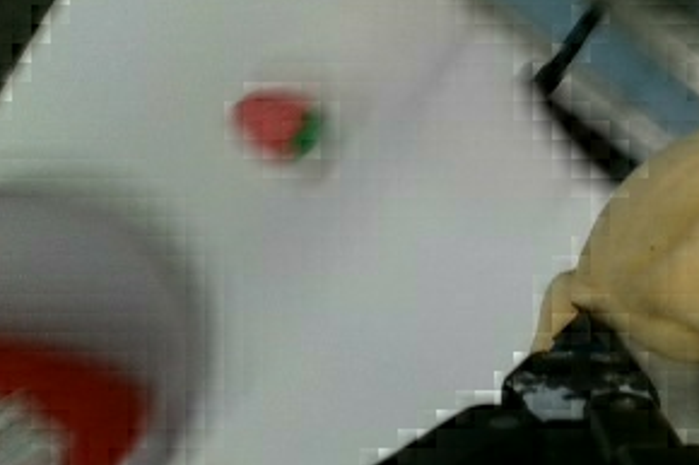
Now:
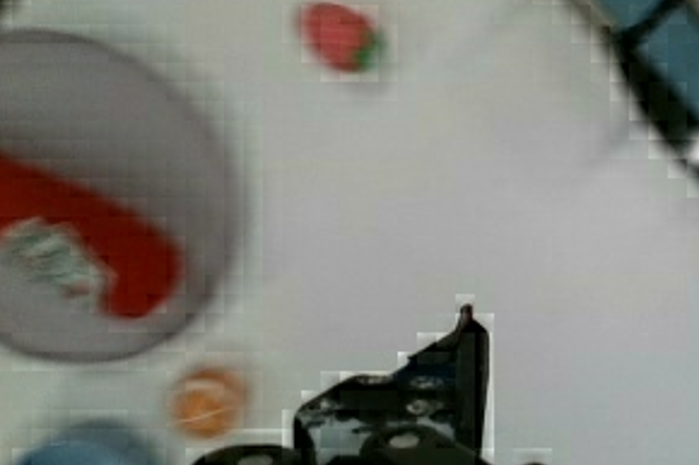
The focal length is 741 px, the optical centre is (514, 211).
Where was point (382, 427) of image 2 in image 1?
on the gripper
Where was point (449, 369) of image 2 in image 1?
on the gripper
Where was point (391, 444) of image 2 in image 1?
on the gripper
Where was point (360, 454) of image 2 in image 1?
on the gripper
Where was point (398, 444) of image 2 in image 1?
on the gripper
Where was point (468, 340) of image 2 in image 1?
on the gripper
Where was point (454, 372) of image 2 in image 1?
on the gripper
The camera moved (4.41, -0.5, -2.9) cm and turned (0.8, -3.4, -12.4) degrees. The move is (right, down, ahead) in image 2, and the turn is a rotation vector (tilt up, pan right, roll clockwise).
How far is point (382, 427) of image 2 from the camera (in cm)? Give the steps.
Match in image 1: it moves with the camera, so can't triangulate
Estimated depth ≈ 10.8 cm
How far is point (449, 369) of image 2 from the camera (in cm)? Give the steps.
Match in image 1: it moves with the camera, so can't triangulate
Estimated depth ≈ 12.9 cm
